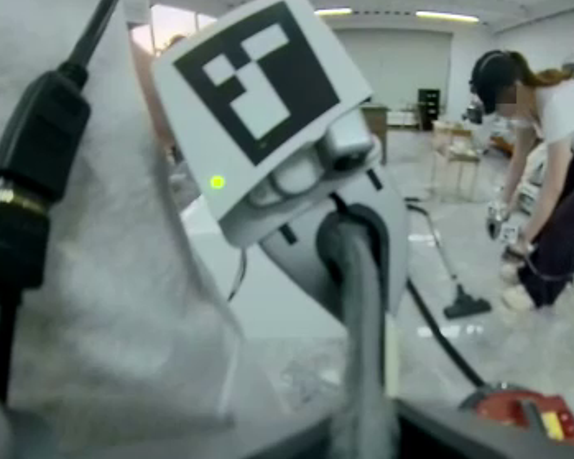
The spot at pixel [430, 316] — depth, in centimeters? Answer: I'd estimate 96.4 cm.
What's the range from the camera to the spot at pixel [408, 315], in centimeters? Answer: Somewhere near 103.0 cm.
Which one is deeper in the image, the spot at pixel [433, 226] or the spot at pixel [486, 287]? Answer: Looks like the spot at pixel [433, 226].
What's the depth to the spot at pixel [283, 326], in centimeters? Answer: Maybe 109.5 cm.
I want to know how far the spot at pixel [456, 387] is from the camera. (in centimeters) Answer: I'd say 65.6 cm.
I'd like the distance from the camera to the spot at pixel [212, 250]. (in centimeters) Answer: About 93.7 cm from the camera.
